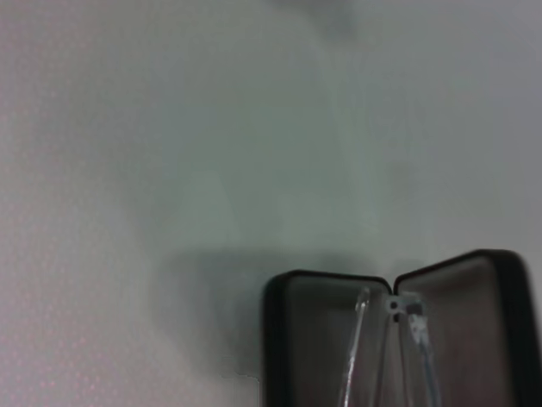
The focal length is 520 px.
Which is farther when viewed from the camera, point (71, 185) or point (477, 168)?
point (477, 168)

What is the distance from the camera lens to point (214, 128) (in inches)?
10.16

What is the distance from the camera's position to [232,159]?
0.257 metres

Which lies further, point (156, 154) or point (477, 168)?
point (477, 168)

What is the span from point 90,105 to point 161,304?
9.4 cm

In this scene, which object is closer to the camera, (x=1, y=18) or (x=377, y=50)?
(x=1, y=18)

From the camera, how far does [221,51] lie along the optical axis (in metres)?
0.272

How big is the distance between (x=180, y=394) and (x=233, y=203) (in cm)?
8.8

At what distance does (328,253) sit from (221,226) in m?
0.058

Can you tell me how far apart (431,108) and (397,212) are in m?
0.079

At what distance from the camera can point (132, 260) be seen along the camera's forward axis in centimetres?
22.6

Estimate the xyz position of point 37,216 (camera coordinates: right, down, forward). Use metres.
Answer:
(-0.095, 0.005, 0.215)

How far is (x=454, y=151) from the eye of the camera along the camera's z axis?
1.063ft

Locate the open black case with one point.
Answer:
(401, 337)

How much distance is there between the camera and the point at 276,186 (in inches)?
10.35

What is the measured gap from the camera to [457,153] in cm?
32.5

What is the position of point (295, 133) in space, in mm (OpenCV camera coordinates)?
(13, -37, 276)

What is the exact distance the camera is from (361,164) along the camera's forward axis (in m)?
0.288
